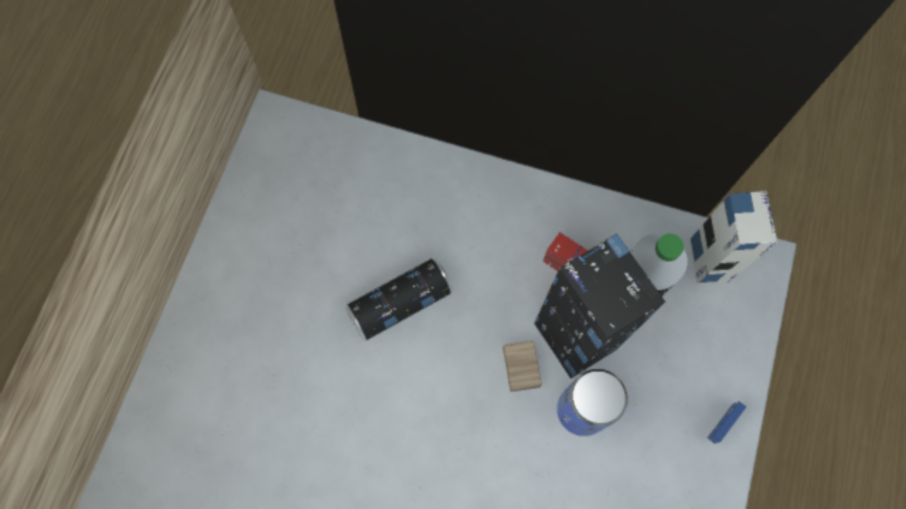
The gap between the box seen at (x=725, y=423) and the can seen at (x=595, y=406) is 12.6 cm.
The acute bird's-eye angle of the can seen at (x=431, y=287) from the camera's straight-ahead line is 58 degrees.
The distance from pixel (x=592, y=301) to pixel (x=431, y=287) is 27.1 cm.
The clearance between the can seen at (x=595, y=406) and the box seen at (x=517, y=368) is 2.7 cm.
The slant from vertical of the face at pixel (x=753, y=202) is 90 degrees.
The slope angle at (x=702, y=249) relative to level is 90 degrees.
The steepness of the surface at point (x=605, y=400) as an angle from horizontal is 0 degrees.
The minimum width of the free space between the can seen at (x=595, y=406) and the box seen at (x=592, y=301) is 0.9 cm.
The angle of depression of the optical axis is 72 degrees.
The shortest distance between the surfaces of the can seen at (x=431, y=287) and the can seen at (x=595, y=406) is 19.0 cm.
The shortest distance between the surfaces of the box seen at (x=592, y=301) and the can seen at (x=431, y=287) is 11.4 cm.
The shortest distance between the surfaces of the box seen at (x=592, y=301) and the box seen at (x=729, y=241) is 14.4 cm.
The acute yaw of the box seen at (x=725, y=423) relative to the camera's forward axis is 39 degrees.
